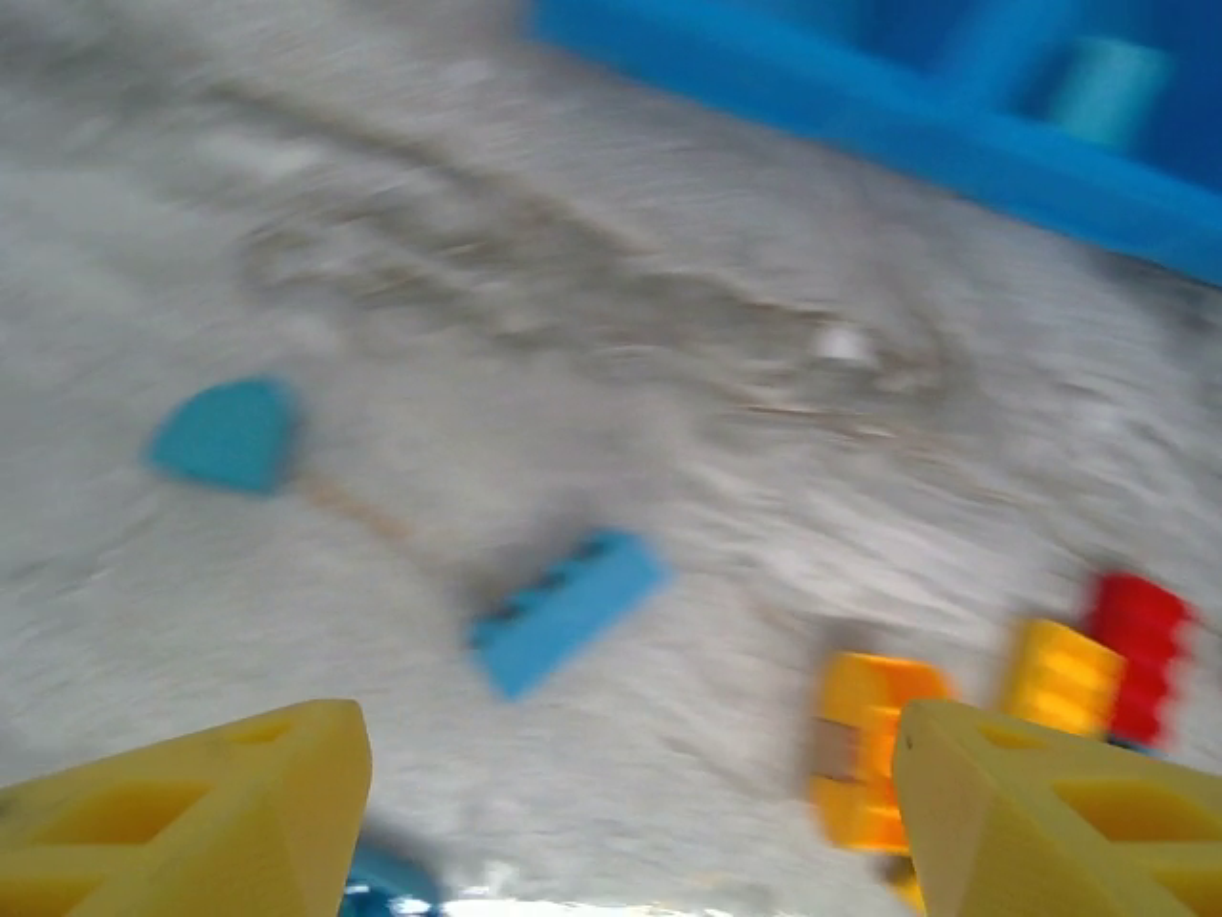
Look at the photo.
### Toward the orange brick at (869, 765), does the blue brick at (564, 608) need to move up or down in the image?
Down.

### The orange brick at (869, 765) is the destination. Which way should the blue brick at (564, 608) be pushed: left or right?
Right.

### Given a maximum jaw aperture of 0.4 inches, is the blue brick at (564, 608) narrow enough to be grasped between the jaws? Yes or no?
No.

